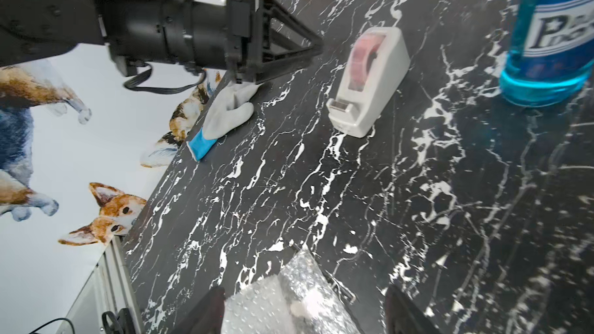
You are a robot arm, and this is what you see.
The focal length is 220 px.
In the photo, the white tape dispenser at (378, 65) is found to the right of the gripper.
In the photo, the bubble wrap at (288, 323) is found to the left of the gripper.
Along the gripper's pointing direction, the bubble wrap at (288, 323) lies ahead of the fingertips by 3.0 inches.
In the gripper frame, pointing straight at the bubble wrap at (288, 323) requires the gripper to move down.
